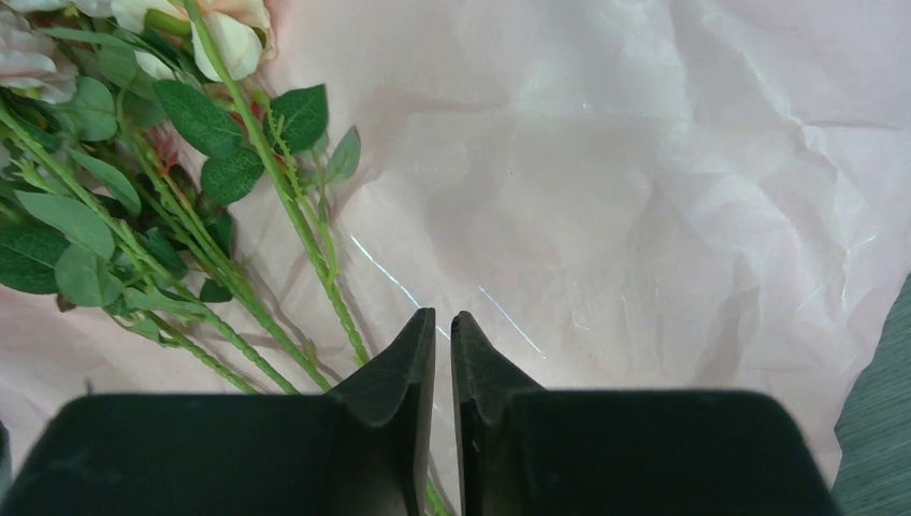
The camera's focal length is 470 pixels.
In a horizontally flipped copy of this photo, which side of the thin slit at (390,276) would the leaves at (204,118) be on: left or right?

right

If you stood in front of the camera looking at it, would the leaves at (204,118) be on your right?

yes

